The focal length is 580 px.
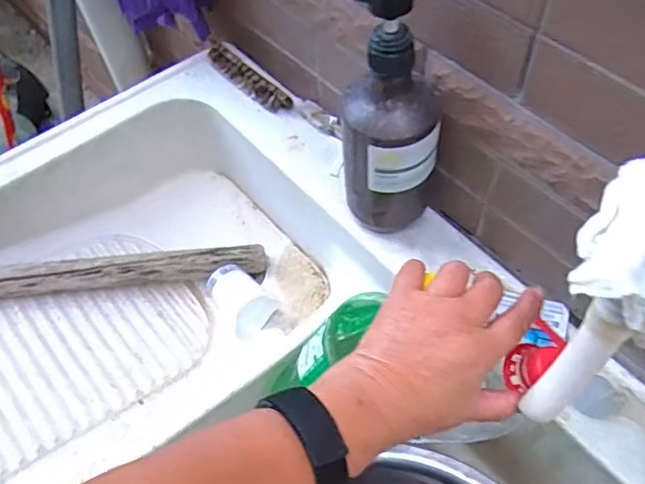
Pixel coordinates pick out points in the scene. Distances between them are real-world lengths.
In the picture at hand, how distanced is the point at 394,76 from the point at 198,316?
1.228ft

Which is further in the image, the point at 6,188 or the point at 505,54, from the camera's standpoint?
the point at 6,188

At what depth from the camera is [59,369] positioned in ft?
1.962

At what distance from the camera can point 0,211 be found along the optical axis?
25.31 inches

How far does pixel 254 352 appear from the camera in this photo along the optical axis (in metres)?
0.654

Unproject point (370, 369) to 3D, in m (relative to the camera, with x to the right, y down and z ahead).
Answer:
(0.029, 0.076, 0.350)

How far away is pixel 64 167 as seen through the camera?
0.673 m

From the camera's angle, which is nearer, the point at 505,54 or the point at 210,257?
the point at 505,54

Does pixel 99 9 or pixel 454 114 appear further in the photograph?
pixel 99 9

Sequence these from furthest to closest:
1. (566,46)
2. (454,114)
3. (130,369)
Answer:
(130,369) > (454,114) > (566,46)

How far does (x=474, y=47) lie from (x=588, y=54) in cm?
9.0

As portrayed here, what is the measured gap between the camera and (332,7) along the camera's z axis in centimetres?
54.1

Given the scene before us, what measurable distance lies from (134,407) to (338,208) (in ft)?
0.963

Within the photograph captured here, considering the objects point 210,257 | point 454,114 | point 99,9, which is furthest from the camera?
point 99,9

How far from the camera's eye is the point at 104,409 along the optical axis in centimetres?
58.1

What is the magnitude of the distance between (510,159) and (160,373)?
0.414 meters

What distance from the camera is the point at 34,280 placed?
0.642 m

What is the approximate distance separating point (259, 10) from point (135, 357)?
1.348 feet

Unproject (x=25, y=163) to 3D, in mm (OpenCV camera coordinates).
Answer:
(-333, -88, 652)

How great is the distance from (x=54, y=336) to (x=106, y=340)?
0.175 ft

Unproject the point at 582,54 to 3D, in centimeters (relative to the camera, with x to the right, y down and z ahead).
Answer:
(16.7, -12.1, 37.4)

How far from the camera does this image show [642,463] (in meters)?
0.473

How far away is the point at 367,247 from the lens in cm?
60.2
